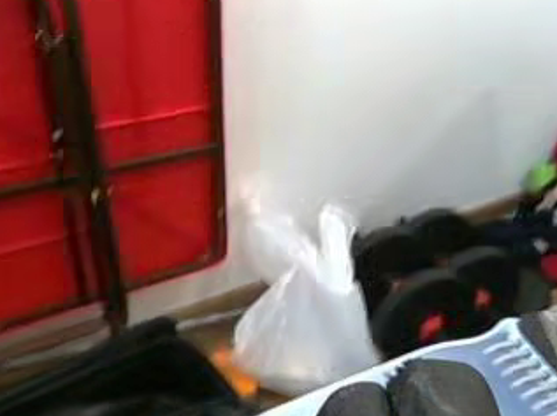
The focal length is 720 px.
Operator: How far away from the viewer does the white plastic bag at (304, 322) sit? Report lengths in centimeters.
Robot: ~117.2 centimeters
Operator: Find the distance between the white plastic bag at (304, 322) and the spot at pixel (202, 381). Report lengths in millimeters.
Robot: ~320 millimeters
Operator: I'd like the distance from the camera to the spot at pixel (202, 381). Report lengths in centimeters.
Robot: ~88.5 centimeters
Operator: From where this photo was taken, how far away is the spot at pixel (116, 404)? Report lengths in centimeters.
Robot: ~85.7 centimeters
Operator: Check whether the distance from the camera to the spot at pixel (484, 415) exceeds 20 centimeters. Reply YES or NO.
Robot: NO
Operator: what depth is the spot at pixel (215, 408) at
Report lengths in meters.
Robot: ~0.840 meters
